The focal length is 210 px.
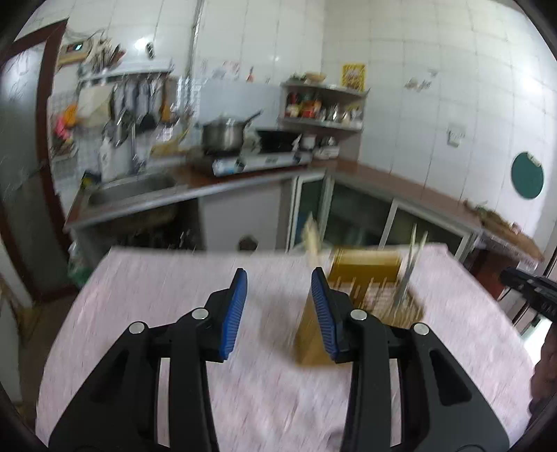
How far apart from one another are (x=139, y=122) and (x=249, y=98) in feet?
2.825

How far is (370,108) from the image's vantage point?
1562 millimetres

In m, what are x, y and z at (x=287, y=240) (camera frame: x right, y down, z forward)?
(0.061, 0.126, 1.474)

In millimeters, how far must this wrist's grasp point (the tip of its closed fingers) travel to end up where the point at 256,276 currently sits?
324

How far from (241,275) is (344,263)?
0.183m

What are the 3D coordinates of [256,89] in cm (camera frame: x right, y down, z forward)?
(-17.2, -103.5, 144.2)

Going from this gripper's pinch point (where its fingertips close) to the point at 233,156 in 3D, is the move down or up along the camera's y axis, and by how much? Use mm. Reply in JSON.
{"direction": "up", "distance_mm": 373}

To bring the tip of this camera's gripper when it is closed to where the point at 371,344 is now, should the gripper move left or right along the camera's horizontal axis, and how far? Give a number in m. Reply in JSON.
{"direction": "right", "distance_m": 0.032}

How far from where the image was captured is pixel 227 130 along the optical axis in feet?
3.397

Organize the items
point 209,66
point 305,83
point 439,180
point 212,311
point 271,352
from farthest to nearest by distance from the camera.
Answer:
point 305,83, point 439,180, point 209,66, point 271,352, point 212,311

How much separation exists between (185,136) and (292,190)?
0.792 m

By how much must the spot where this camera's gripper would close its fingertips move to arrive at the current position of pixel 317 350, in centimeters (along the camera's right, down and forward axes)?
(5.1, 13.1, 10.7)

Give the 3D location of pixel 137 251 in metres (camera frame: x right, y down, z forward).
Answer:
(-0.356, 0.075, 0.455)

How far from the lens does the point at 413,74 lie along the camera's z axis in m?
1.170

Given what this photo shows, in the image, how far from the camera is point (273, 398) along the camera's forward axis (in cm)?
21.9

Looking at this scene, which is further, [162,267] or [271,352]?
[162,267]

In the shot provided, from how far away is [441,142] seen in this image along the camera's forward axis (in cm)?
120.9

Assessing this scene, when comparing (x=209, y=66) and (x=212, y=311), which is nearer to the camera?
(x=212, y=311)

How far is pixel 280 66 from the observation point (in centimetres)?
147.9

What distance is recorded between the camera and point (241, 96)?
138.8 cm

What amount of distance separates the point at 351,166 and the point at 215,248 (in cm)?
123.0

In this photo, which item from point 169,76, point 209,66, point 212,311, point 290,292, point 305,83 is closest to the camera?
point 212,311

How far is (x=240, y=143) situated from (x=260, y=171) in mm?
200

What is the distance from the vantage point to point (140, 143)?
1011 millimetres

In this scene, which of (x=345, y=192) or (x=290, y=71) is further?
(x=290, y=71)

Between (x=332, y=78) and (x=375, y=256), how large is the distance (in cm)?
209.4

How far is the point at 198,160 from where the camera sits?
1095mm
